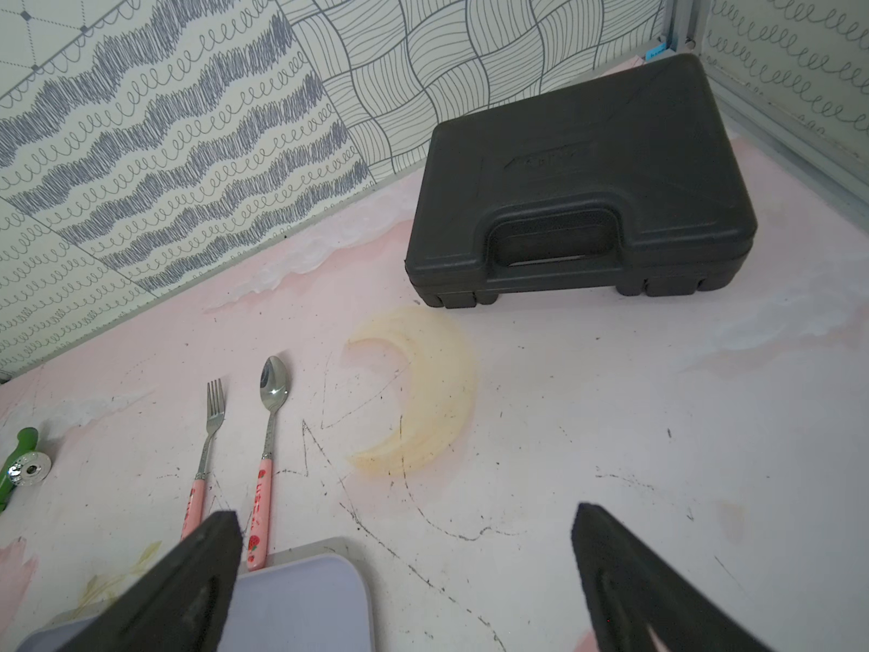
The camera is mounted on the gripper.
### Which one is the hand closer to, the fork or the spoon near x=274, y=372?
The spoon

